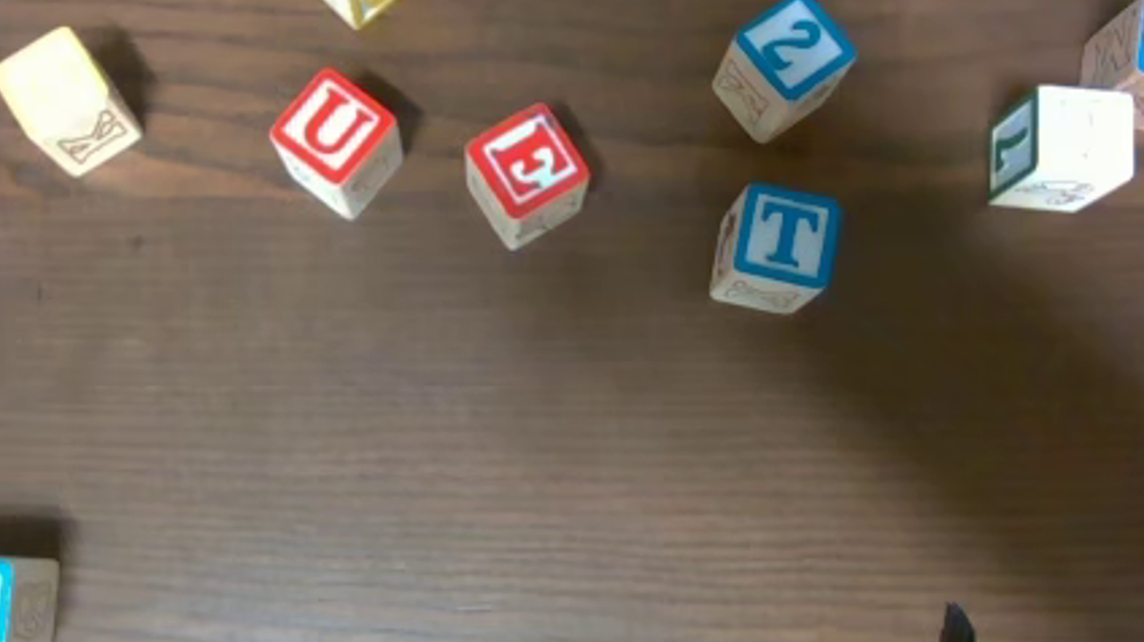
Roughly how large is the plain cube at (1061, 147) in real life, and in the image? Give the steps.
Physical size ~ 4.1 cm
Edge pixels: (1061, 87), (1061, 211)
Apparent size = 211 - 87 = 124 px
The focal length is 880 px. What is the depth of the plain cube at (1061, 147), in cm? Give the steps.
Distance = focal length * physical size / apparent size = 880 * 4.1 / 124 = 29.1 cm
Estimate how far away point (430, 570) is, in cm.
28.9
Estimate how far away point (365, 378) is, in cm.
29.8
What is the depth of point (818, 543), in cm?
28.9
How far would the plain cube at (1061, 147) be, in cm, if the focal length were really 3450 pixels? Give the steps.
Distance = focal length * physical size / apparent size = 3450 * 4.1 / 124 = 114.1 cm
